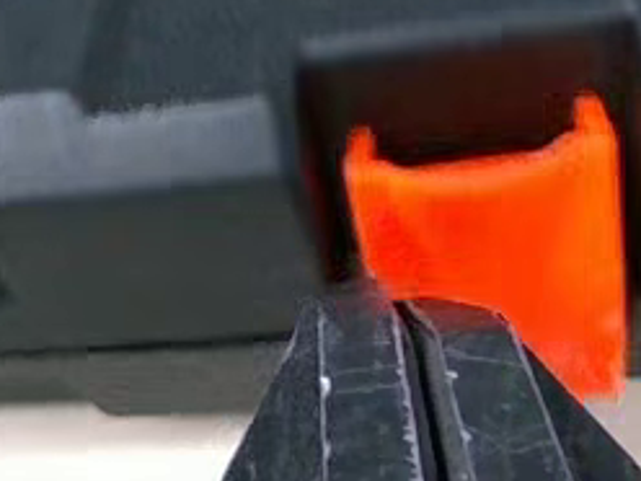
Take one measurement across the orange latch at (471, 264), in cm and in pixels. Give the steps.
Real size: about 2.7 cm
Edge pixels: (374, 279), (624, 241)
Apparent size = sqrt((624 - 374)^2 + (279 - 241)^2) = 253 px
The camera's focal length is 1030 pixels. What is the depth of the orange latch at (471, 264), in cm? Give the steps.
Depth = focal length * real size / apparent size = 1030 * 2.7 / 253 = 11.0 cm
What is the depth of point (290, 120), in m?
0.108
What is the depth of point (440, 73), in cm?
11.0
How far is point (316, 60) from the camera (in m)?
0.110
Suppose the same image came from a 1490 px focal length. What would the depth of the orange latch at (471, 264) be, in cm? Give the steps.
Depth = focal length * real size / apparent size = 1490 * 2.7 / 253 = 15.9 cm
